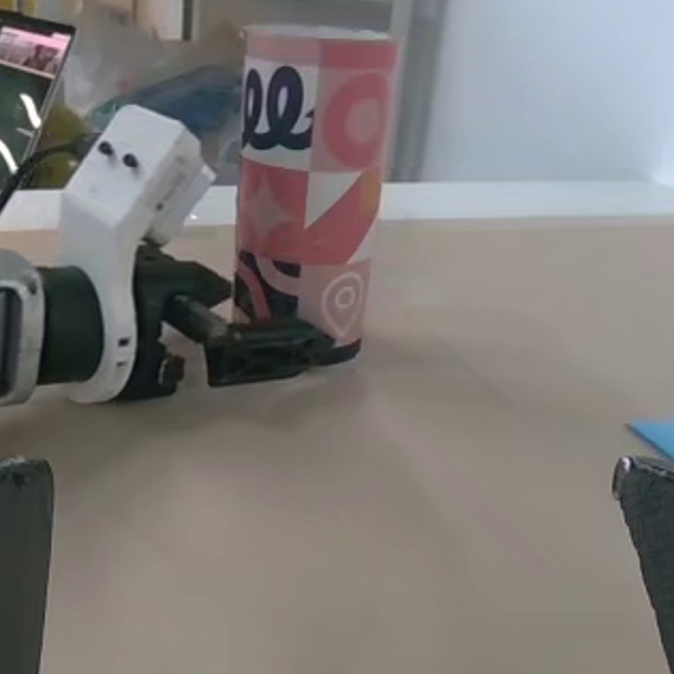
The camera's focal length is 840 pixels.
The breadth of the tube near <315, 174> is about sixty-five millimetres.
The length of the tube near <315, 174> is about one hundred twenty-six millimetres.
